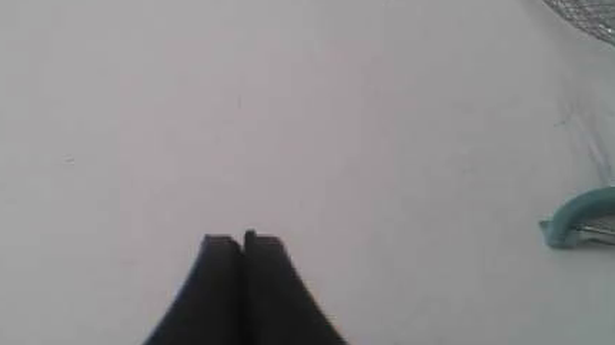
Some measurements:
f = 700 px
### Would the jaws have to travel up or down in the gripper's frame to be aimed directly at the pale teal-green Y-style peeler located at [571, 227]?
Down

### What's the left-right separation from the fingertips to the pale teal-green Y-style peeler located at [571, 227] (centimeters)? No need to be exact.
Right: 13cm

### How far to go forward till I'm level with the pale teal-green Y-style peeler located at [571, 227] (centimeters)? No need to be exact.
About 13cm

